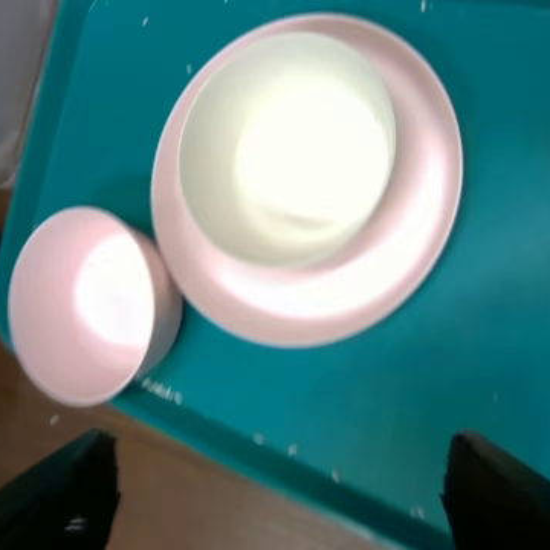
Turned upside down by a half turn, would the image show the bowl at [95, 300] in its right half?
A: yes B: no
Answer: A
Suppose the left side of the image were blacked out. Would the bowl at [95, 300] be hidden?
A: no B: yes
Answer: B
